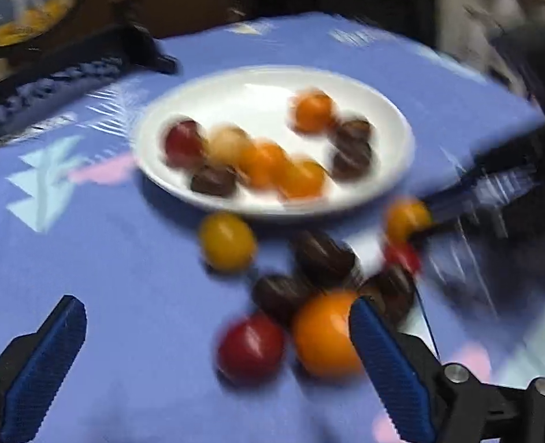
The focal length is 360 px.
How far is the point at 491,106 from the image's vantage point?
0.398 metres

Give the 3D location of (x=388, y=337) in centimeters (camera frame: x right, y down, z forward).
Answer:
(3.4, 3.3, 9.3)

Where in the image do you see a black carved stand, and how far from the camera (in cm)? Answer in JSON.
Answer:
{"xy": [48, 91], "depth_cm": 41.0}

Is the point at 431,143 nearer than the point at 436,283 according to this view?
No

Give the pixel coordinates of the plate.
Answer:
[389,166]

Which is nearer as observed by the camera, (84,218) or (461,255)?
(461,255)

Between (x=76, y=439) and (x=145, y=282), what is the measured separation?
0.383 feet

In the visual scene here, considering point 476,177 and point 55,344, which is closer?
point 55,344

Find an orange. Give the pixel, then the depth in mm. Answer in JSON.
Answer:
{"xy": [326, 339], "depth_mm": 157}

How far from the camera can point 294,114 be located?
0.334m

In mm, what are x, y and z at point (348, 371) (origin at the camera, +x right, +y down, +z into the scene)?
(39, 73, 160)

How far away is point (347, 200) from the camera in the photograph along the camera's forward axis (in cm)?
23.3

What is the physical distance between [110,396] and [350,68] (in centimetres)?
48.9

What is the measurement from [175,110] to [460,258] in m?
0.309

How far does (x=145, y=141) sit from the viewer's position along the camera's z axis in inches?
11.86

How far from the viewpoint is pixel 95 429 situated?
0.503ft

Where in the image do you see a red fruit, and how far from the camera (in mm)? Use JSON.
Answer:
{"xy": [251, 348], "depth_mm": 163}

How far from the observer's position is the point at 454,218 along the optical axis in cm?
19.6

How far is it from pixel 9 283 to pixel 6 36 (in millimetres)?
336

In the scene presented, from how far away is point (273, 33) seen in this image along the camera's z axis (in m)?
0.620

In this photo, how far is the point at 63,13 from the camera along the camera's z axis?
0.369 metres
